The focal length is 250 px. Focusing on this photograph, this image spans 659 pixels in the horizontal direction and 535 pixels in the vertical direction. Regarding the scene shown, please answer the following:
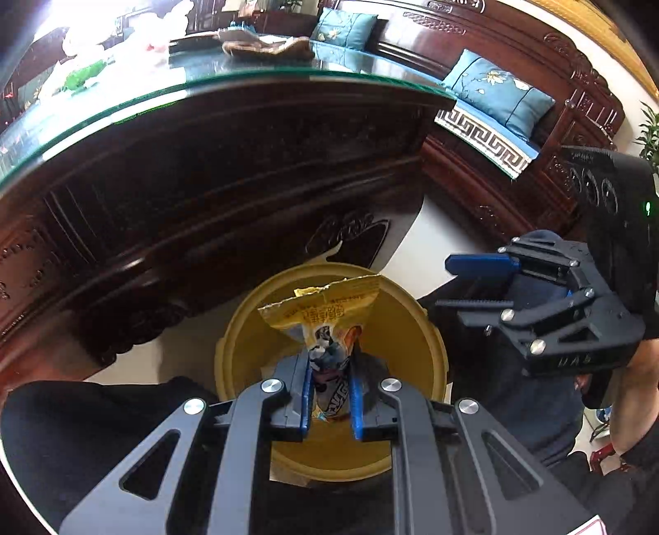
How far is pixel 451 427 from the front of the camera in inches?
2.41

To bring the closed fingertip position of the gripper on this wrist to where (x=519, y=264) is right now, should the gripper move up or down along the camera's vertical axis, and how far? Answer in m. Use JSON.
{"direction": "up", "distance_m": 0.043}

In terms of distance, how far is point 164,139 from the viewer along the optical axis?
0.430 feet

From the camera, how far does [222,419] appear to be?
6.6 cm

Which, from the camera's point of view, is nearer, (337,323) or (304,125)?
(337,323)

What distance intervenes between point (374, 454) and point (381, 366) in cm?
26.0

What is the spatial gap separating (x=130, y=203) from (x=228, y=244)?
0.391 ft

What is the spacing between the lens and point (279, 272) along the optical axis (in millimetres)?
336

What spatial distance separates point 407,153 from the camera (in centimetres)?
36.9

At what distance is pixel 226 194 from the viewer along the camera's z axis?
216 millimetres

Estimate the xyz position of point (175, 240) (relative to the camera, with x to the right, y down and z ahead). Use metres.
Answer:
(-0.146, -0.032, 0.205)

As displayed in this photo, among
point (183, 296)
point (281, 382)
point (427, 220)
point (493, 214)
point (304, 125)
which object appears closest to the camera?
point (281, 382)

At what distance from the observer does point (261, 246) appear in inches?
11.35

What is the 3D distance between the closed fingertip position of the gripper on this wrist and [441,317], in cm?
6.6

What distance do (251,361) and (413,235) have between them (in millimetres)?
628

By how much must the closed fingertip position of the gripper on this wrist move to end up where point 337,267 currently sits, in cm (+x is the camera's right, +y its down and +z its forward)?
(1.0, -4.5, 22.9)

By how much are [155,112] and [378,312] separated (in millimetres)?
383

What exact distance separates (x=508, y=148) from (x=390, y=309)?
0.593 m

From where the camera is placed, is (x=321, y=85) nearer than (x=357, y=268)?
Yes

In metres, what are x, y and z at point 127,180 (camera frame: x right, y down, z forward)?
(-0.151, -0.070, 0.133)

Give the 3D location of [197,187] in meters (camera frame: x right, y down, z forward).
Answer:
(-0.115, -0.076, 0.188)

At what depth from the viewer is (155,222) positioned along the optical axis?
0.182 meters

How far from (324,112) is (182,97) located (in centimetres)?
13.9

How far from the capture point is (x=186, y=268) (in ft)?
0.764

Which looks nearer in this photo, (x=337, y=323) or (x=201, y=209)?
(x=337, y=323)

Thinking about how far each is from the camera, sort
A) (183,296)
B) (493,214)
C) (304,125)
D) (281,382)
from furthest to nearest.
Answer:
(493,214)
(183,296)
(304,125)
(281,382)

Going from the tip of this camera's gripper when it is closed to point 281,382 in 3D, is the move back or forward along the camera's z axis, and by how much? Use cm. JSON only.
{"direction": "back", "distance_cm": 5.1}
